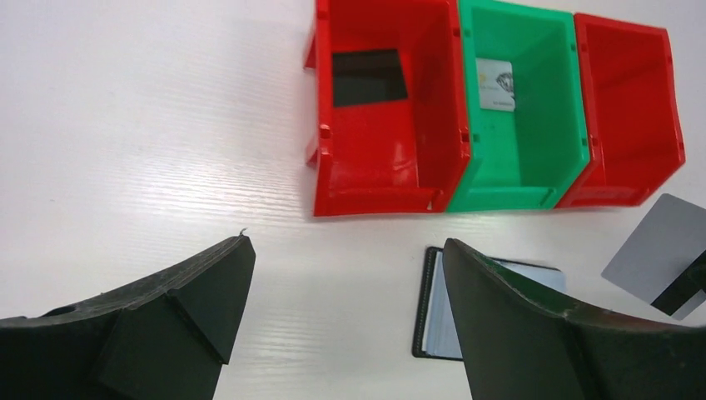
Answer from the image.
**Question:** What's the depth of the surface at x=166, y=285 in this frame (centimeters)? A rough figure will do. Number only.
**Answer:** 9

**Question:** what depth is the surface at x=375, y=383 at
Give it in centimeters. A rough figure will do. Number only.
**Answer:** 33

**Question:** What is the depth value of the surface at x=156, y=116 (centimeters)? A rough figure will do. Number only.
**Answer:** 30

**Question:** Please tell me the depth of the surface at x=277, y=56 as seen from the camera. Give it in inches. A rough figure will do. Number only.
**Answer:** 13

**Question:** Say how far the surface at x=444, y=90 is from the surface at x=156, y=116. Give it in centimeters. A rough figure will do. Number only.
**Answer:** 24

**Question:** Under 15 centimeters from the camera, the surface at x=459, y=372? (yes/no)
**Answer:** no

